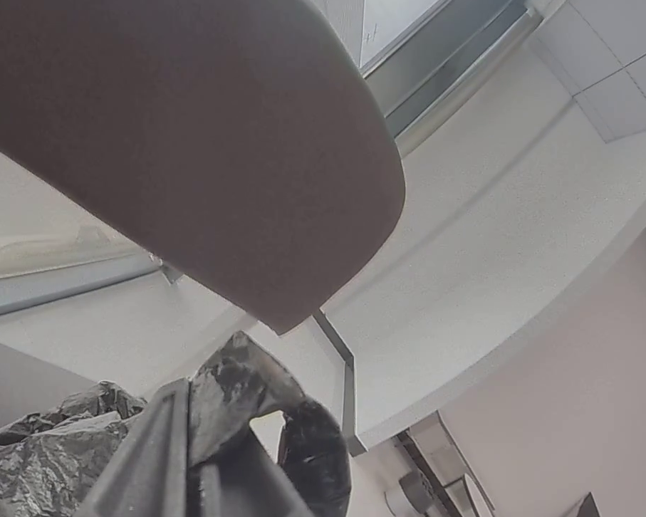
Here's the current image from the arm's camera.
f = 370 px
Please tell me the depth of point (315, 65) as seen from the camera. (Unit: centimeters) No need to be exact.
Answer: 23
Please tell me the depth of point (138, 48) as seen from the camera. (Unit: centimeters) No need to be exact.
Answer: 16
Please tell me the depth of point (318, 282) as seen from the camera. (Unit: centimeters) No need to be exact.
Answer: 37
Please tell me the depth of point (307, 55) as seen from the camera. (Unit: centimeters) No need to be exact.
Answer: 22
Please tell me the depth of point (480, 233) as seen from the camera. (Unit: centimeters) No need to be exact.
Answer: 292
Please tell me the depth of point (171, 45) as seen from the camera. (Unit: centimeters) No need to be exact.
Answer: 17
